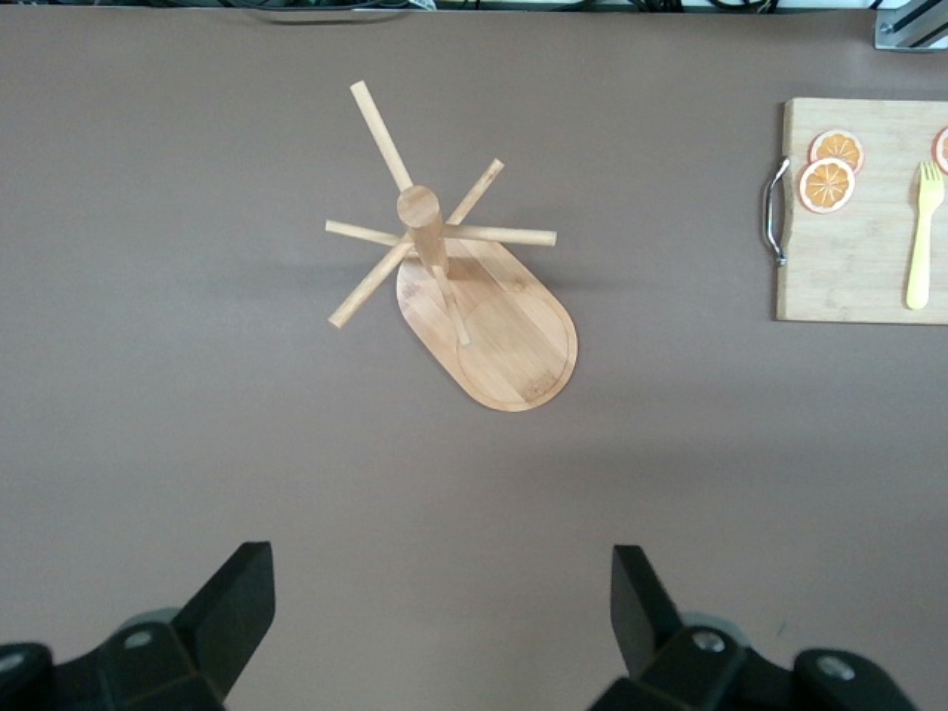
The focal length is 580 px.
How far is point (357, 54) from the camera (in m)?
0.605
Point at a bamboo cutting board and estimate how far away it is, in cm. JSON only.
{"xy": [845, 273], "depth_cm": 61.6}
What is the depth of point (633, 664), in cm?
12.8
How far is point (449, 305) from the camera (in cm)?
58.2
